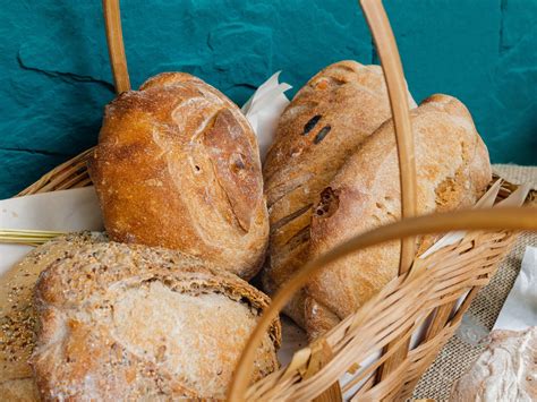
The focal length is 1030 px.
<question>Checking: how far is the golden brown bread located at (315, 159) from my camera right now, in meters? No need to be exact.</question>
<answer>0.92</answer>
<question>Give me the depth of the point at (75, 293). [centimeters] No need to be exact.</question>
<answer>75</answer>
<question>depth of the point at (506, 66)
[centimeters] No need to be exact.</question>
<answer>134</answer>
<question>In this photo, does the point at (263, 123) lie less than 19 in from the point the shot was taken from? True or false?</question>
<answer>False</answer>
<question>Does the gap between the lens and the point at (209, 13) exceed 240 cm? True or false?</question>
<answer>False</answer>
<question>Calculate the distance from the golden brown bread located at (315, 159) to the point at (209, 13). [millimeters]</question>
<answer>243</answer>
